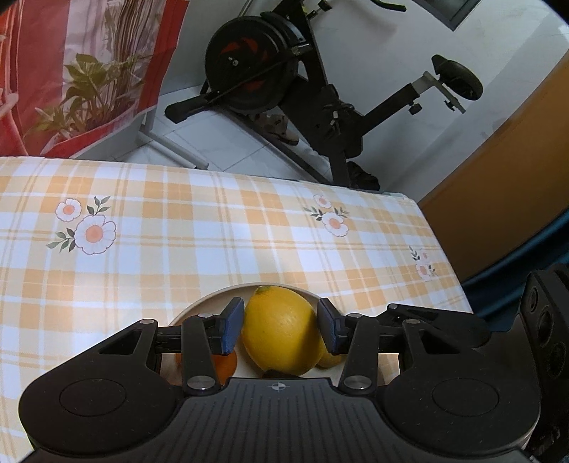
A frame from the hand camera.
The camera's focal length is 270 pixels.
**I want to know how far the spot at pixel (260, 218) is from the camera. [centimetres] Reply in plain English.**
Maybe 28.2 centimetres.

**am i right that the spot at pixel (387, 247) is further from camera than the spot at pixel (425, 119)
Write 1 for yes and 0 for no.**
0

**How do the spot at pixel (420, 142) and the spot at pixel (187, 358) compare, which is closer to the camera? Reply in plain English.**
The spot at pixel (187, 358).

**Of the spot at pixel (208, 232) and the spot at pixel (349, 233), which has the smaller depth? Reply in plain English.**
That's the spot at pixel (208, 232).

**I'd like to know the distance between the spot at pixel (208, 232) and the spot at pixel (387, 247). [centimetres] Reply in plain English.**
I get 24.8 centimetres.

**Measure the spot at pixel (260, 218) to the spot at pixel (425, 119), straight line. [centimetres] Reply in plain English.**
approx 114.3 centimetres

